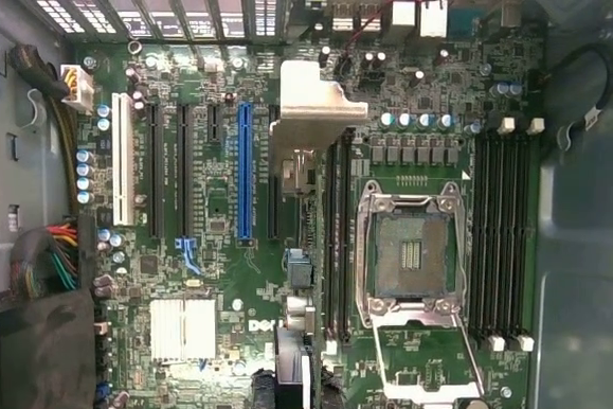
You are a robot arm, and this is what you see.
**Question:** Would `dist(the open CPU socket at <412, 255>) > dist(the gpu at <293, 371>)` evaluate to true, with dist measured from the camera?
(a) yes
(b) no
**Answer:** (a)

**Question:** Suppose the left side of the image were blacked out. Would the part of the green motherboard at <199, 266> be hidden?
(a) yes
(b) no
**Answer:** (a)

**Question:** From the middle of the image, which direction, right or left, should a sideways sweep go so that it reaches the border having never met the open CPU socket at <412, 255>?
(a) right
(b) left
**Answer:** (b)

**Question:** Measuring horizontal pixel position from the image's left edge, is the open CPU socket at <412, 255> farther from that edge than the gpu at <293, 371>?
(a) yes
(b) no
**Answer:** (a)

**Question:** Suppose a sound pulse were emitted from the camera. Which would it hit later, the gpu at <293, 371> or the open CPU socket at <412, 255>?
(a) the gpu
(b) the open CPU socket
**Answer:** (b)

